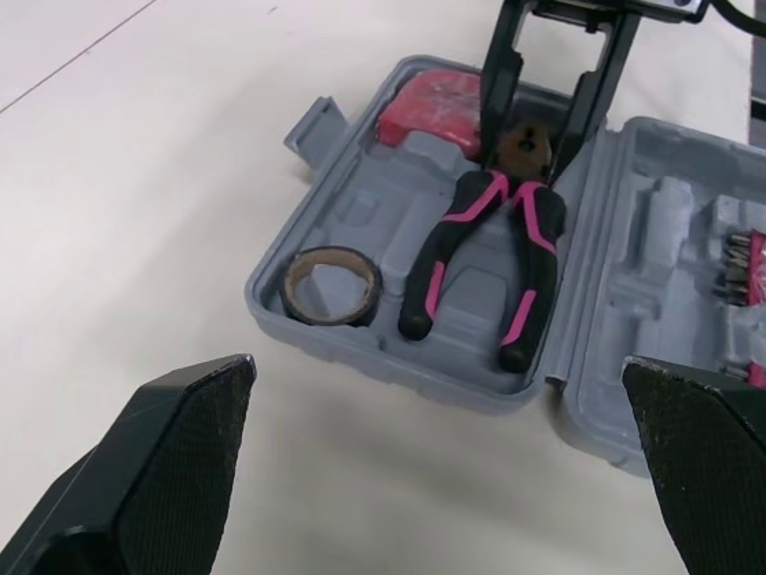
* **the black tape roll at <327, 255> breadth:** 4 cm.
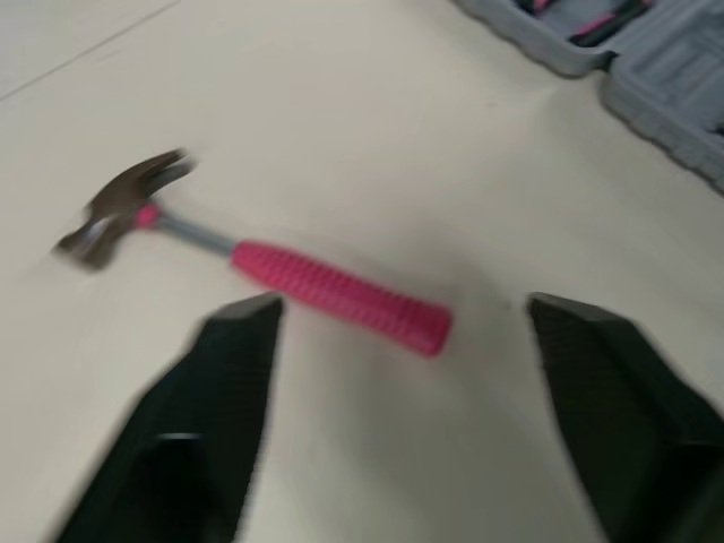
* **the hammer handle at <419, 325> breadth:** 2 cm.
